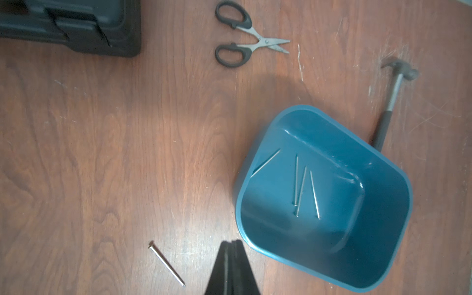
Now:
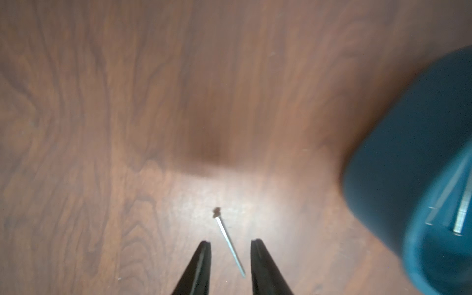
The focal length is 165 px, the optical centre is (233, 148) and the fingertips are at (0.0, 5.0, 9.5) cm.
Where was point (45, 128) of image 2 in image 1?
[38, 208]
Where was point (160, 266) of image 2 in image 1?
[122, 289]
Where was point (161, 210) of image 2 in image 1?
[119, 245]
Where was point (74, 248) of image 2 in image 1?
[56, 289]
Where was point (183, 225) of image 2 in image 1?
[136, 253]
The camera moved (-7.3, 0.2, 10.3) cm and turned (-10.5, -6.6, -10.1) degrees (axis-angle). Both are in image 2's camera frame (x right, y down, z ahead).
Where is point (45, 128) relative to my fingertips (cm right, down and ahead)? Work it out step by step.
In image 1: (38, 208)
Lens distortion: small
With the camera's turn undone = (38, 208) rotated by (10.5, 6.6, 10.1) degrees = (79, 143)
Shift in x = 79 - 45 = 34 px
Pixels from centre = 79 - 233 = -154 px
Depth = (focal length * move right - pixels from centre * move ahead) / shift = (165 * (-7.3) - (-154) * 10.3) / 34 = (-1204.5 - (-1586.2)) / 34 = 381.7 / 34 = 11.2 cm
Right of the camera = (x - centre x) * depth / focal length = (45 - 233) * 11.2 / 165 = -12.8 cm
Down from the camera = (y - centre y) * depth / focal length = (128 - 148) * 11.2 / 165 = -1.4 cm
Offset = (right, down, depth) - fingertips = (-12.8, -1.4, 11.2) - (0.0, 5.0, 9.5) = (-12.8, -6.4, 1.7) cm
Would closing now pinch that exact spot? no
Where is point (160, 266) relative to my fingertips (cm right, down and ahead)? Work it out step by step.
In image 1: (122, 289)
Lens distortion: small
With the camera's turn undone = (122, 289) rotated by (10.5, 6.6, 10.1) degrees = (142, 221)
Shift in y = 221 - 266 = -45 px
Pixels from centre = 221 - 148 = 73 px
Depth = (focal length * move down - pixels from centre * move ahead) / shift = (165 * 0.2 - 73 * 10.3) / (-45) = (33 - 751.9) / (-45) = -718.9 / (-45) = 16.0 cm
Right of the camera ~ -7.1 cm
Down from the camera ~ 10.7 cm
Offset = (right, down, depth) - fingertips = (-7.1, 10.7, 16.0) - (0.0, 5.0, 9.5) = (-7.1, 5.7, 6.5) cm
Would closing now pinch that exact spot? no
